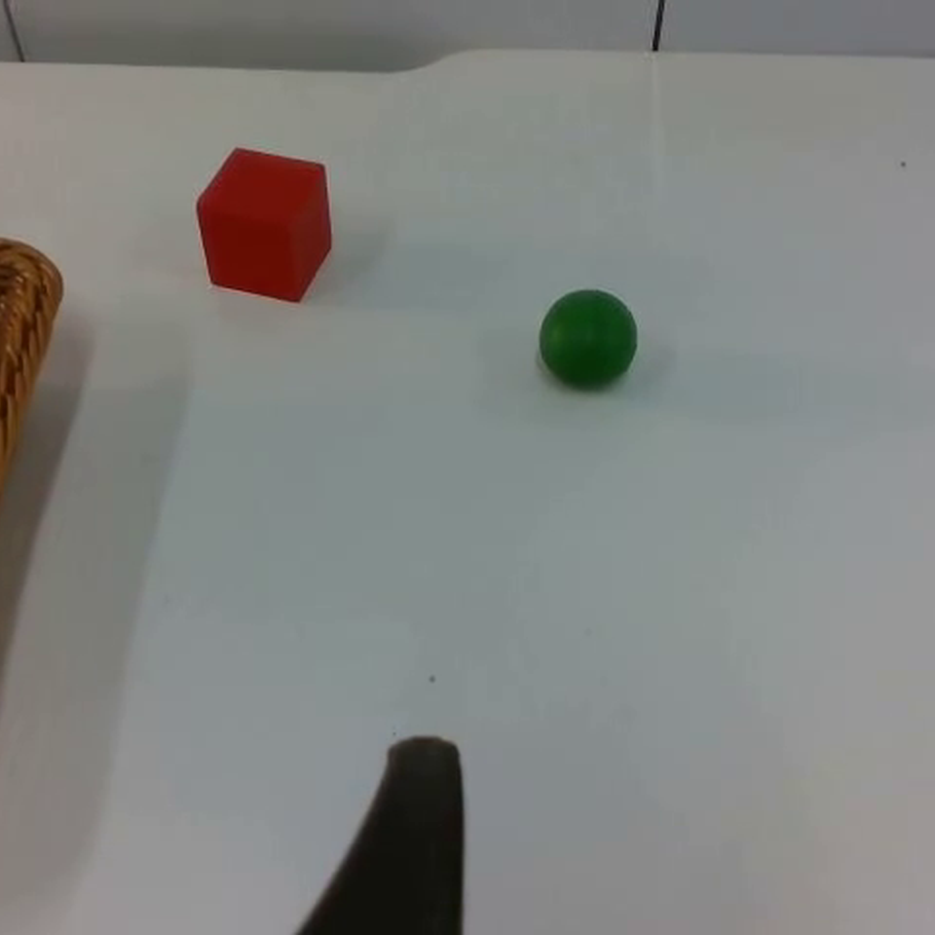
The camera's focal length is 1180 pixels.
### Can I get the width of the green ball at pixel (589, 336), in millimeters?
About 41 millimeters.

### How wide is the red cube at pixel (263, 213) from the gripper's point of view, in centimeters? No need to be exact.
Roughly 7 centimeters.

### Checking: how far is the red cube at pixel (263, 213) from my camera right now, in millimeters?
The depth is 549 millimeters.

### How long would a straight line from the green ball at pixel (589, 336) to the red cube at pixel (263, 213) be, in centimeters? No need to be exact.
roughly 16 centimeters

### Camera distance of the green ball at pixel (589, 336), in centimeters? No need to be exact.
Approximately 51 centimeters.

